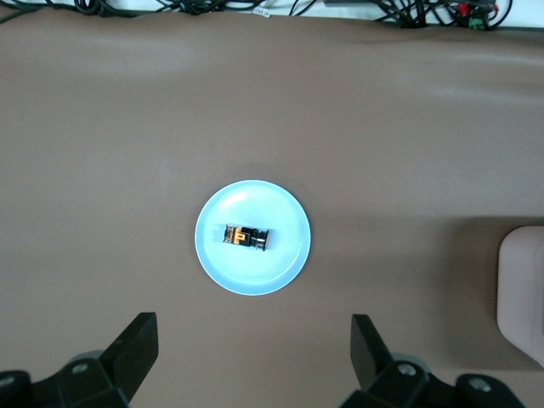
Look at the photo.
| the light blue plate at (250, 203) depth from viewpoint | 54 cm. |
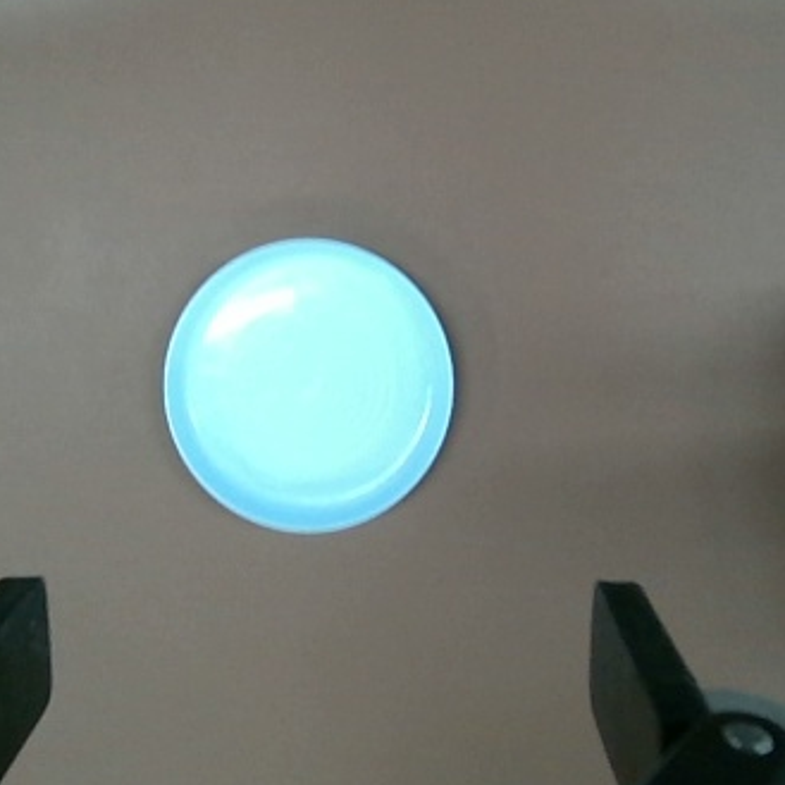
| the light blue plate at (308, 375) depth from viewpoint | 60 cm. |
